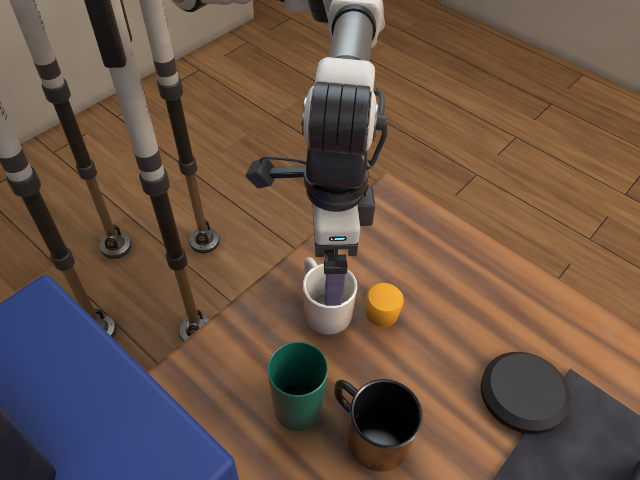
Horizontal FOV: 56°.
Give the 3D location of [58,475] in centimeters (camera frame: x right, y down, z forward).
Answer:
(-22.2, 20.0, 50.9)

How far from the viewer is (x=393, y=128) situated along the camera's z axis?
2.327 metres

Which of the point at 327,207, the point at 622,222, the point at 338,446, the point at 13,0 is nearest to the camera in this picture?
the point at 327,207

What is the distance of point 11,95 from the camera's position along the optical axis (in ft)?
6.837

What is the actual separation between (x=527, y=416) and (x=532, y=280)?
9.92 inches

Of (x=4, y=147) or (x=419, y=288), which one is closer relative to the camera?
(x=419, y=288)

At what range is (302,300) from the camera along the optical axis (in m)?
0.935

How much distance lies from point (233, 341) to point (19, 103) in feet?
5.499

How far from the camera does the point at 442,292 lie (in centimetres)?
95.2

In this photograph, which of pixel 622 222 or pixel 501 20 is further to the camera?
pixel 501 20

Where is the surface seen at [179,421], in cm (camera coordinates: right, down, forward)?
(-12.7, 16.4, 54.2)

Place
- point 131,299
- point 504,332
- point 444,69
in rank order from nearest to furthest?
point 504,332 < point 131,299 < point 444,69

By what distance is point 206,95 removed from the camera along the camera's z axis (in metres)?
2.424

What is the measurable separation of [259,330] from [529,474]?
41.7cm

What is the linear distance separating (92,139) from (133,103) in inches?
50.22

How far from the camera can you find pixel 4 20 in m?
1.925

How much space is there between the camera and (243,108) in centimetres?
237.9

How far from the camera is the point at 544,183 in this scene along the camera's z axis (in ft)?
7.089

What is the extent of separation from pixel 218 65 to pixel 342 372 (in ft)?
6.523

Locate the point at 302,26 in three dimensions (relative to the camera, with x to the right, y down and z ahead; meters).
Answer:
(-0.081, -0.983, 2.757)

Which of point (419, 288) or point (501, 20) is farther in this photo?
point (501, 20)

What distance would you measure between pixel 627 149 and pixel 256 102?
1448mm

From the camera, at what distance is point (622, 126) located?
2.372m
